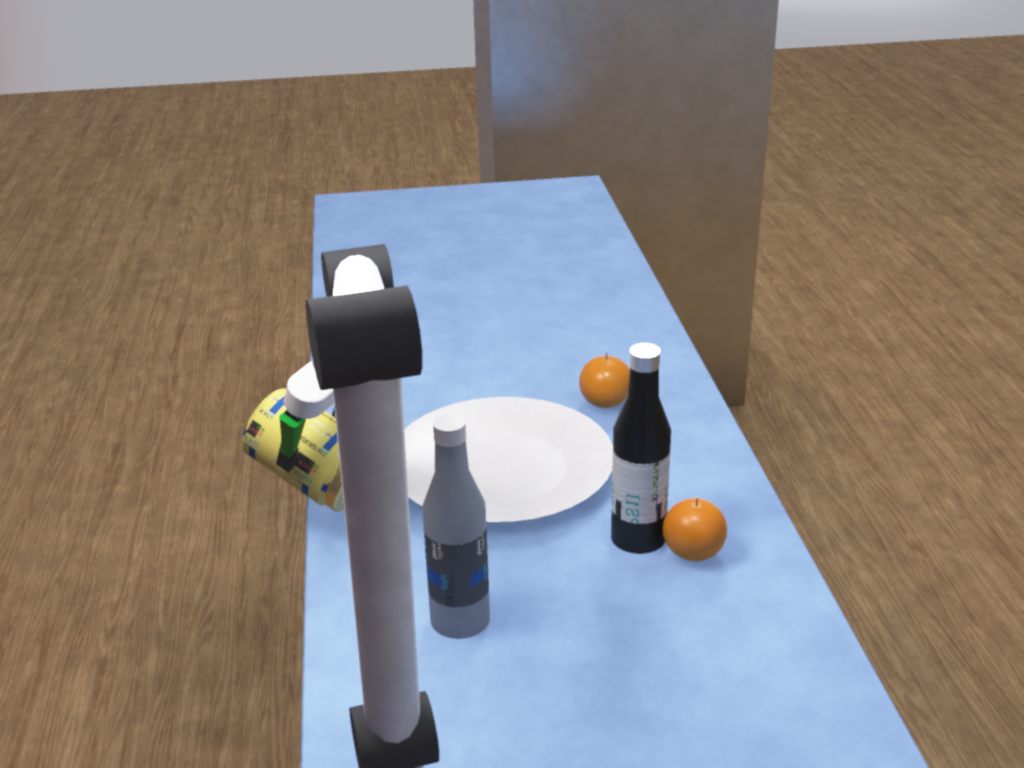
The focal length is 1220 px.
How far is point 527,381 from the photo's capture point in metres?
1.630

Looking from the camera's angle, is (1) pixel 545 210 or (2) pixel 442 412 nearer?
(2) pixel 442 412

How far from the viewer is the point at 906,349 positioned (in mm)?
3137

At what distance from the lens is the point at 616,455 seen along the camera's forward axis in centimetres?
126.1

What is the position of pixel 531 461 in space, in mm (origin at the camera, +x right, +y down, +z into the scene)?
(23, 92, 1455)

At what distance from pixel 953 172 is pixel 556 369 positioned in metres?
3.052

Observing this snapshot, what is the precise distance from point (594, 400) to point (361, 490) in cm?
80.2

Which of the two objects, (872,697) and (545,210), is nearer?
(872,697)

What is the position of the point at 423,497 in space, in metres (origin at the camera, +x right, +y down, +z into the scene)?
(-0.100, 0.128, 1.374)

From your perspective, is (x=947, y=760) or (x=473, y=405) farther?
(x=947, y=760)

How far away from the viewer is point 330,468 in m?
1.272

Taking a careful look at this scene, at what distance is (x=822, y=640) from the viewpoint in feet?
3.874

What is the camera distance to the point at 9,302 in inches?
137.80

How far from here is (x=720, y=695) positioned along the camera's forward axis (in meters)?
1.120

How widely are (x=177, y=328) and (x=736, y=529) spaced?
2.330 m

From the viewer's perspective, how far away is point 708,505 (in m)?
1.274

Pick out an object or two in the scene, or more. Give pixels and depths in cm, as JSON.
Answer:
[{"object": "bottle", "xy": [455, 537], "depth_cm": 113.3}]

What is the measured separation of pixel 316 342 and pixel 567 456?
79.6cm
